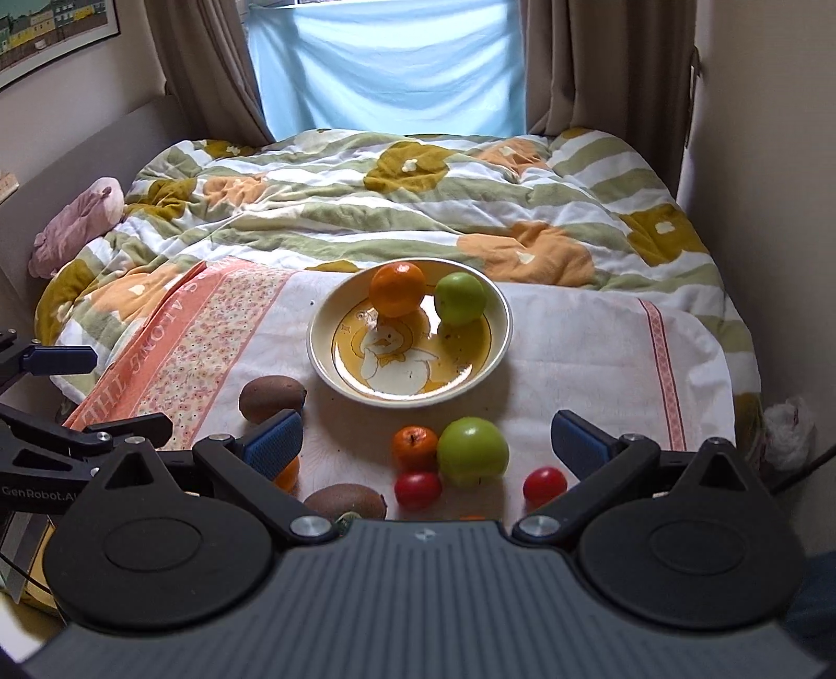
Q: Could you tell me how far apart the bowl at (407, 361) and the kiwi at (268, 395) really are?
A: 0.136 m
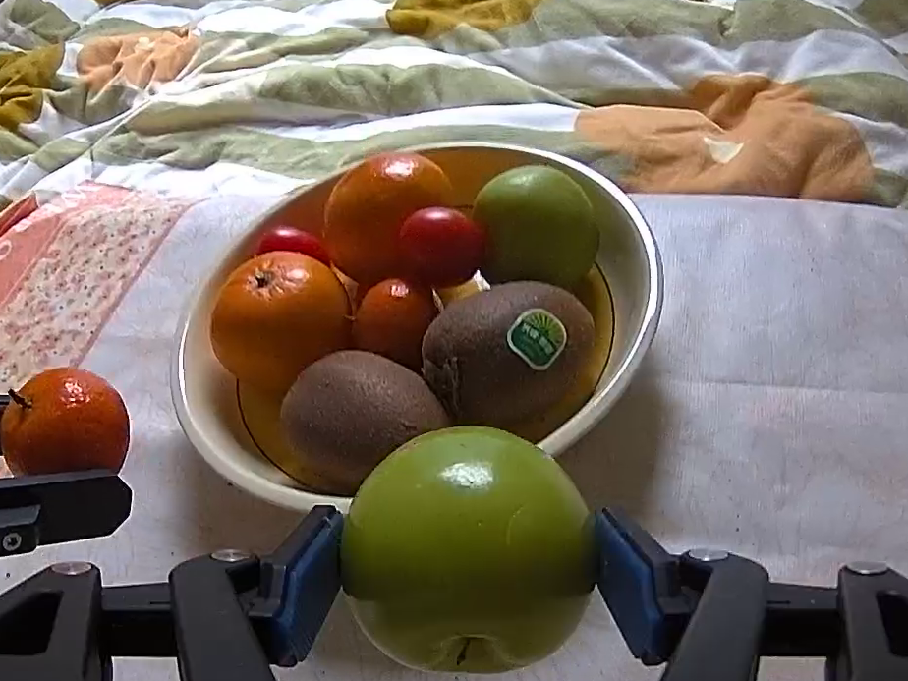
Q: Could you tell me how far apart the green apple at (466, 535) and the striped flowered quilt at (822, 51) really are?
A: 0.742 m
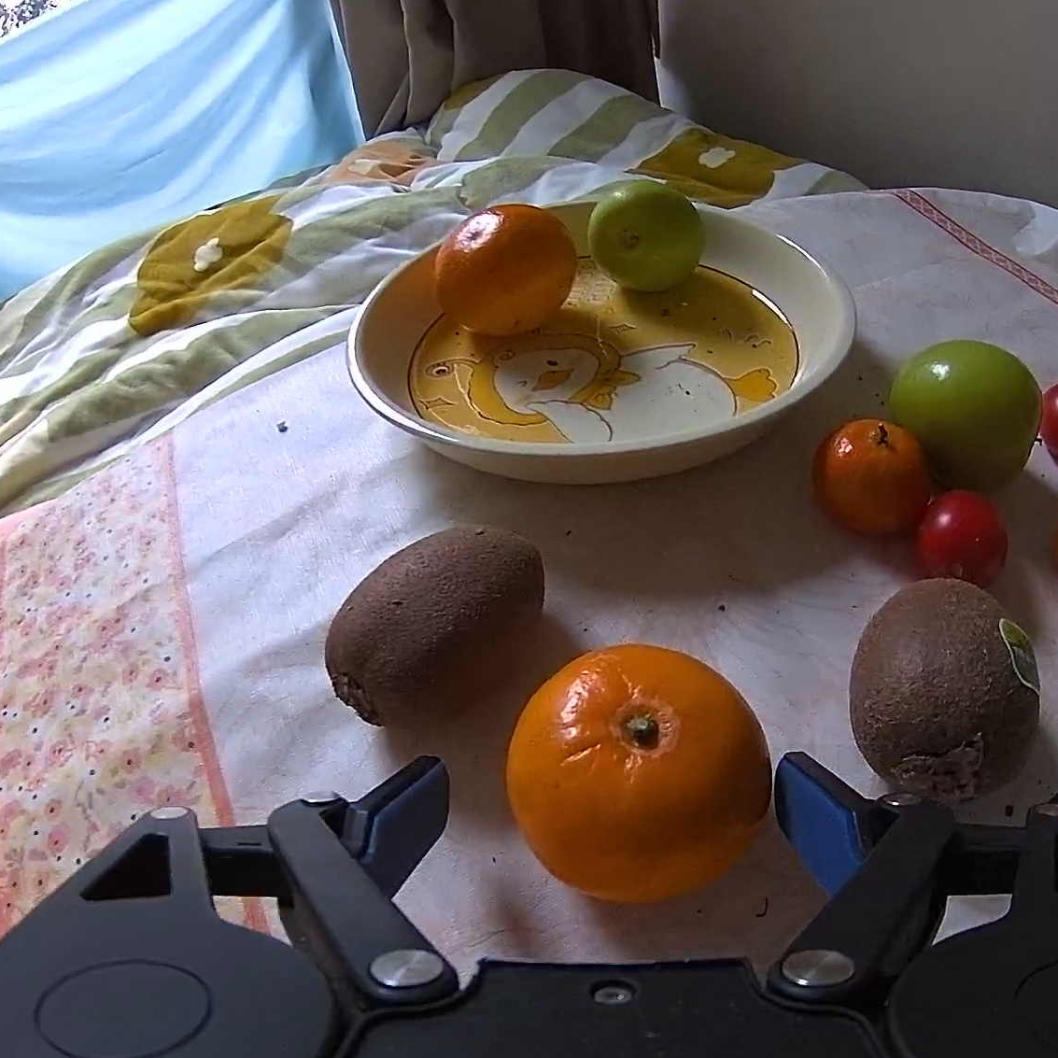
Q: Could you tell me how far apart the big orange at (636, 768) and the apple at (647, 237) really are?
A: 0.233 m
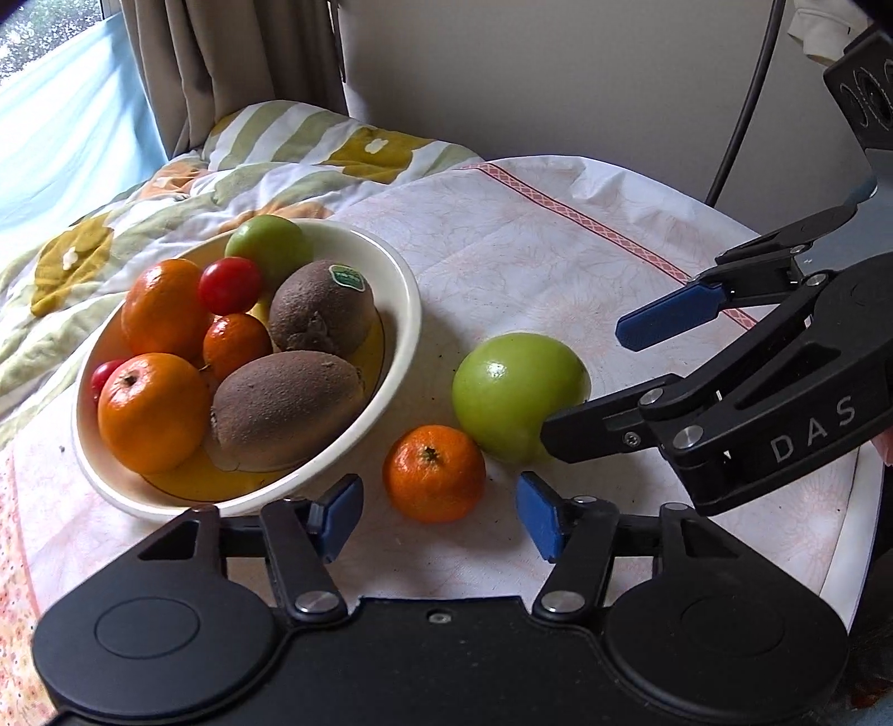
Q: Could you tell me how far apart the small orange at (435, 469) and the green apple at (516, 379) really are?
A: 0.043 m
